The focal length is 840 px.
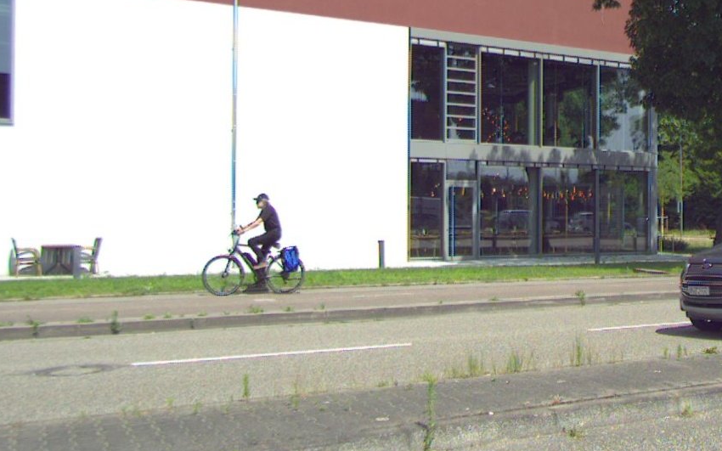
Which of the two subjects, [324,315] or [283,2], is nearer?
[324,315]

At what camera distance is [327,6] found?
25.8 metres

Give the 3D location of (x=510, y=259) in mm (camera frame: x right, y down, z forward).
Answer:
(4218, 917, 23268)

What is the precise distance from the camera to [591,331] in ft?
32.8

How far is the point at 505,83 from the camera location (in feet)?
108

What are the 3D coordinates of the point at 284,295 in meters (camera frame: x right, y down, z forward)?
(-1.26, 1.14, 14.95)

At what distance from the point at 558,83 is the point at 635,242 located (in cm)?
705

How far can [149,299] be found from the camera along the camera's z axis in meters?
14.2

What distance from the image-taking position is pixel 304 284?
16117mm

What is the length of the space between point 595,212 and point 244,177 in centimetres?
1637

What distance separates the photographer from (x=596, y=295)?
15.7 m

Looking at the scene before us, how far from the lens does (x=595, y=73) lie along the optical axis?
95.8ft

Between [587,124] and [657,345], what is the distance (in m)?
27.1

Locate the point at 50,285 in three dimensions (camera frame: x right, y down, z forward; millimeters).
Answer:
(-5167, 965, 15657)

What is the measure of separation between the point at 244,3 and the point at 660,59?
39.8ft

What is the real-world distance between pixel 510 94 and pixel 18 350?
25465mm

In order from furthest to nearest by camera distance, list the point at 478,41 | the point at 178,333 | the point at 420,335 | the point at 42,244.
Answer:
the point at 478,41
the point at 42,244
the point at 178,333
the point at 420,335

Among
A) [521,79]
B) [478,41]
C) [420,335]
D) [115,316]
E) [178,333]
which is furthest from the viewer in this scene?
[521,79]

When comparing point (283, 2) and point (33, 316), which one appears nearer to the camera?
point (33, 316)

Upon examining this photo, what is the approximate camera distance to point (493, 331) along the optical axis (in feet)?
34.3

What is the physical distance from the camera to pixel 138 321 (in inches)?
507

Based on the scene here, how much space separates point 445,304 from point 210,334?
462 cm

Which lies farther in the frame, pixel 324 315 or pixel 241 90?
pixel 241 90
